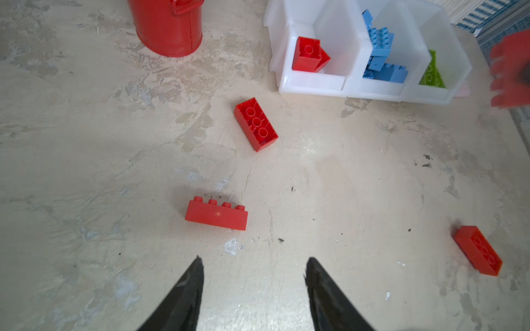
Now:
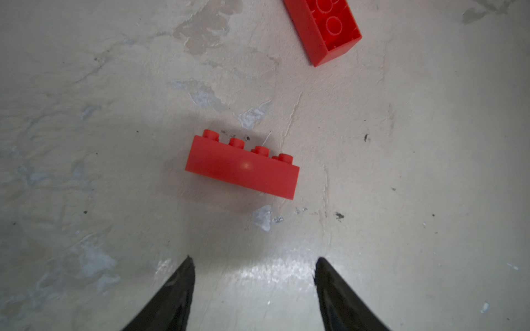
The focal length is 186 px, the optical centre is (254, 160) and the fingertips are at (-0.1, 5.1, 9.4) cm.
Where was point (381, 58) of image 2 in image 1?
[296, 142]
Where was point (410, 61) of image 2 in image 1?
[313, 142]
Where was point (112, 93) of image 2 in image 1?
[138, 179]
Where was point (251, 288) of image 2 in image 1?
[227, 295]
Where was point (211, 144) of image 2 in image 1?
[198, 204]
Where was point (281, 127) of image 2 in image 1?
[240, 188]
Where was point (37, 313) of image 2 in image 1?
[84, 327]
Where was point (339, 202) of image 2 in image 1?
[280, 231]
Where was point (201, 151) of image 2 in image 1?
[193, 208]
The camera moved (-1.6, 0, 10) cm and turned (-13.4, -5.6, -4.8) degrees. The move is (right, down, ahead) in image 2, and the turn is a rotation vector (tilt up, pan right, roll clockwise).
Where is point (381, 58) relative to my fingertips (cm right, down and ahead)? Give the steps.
Same point in image 1: (296, 142)
Lens distortion: small
Without the rotation = (296, 142) rotated by (13.4, 5.6, 4.8) degrees = (322, 100)
Parallax in x = 322 - 381 = -59 px
Pixels from centre = 322 - 254 = 68 px
Depth = (focal length * move right - pixels from centre * move ahead) / parallax = (186 * (-1.6) - 68 * 10) / (-59) = (-297.6 - 680) / (-59) = -977.6 / (-59) = 16.6 cm
Right of the camera ~ 11.5 cm
Down from the camera ~ -8.5 cm
Offset = (right, down, depth) - fingertips = (11.5, -8.5, 16.6) - (-0.1, 5.1, 9.4) = (11.6, -13.6, 7.2) cm
Is that point where the fingertips would close? no
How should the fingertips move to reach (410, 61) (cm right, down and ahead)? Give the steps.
Same point in image 1: (313, 142)
Lens distortion: small
Without the rotation = (313, 142) rotated by (13.4, 5.6, 4.8) degrees = (341, 101)
Parallax in x = 341 - 410 = -69 px
Pixels from centre = 341 - 254 = 87 px
Depth = (focal length * move right - pixels from centre * move ahead) / parallax = (186 * (-1.6) - 87 * 10) / (-69) = (-297.6 - 870) / (-69) = -1167.6 / (-69) = 16.9 cm
Right of the camera ~ 14.3 cm
Down from the camera ~ -8.4 cm
Offset = (right, down, depth) - fingertips = (14.3, -8.4, 16.9) - (-0.1, 5.1, 9.4) = (14.4, -13.5, 7.5) cm
Is that point where the fingertips would close? no
